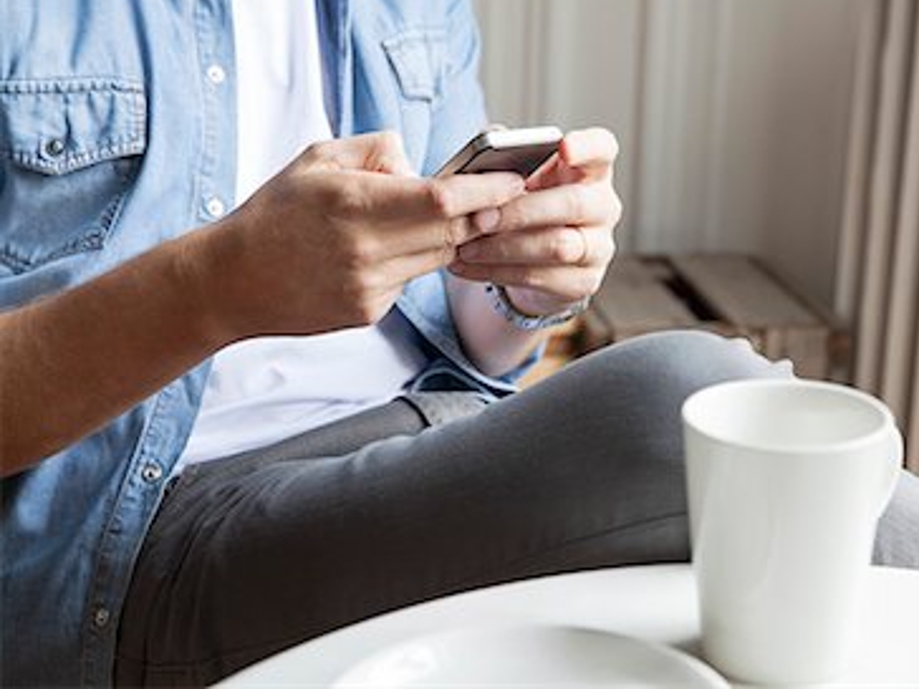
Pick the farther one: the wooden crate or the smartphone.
the wooden crate
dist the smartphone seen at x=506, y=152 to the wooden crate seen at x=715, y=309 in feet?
4.8ft
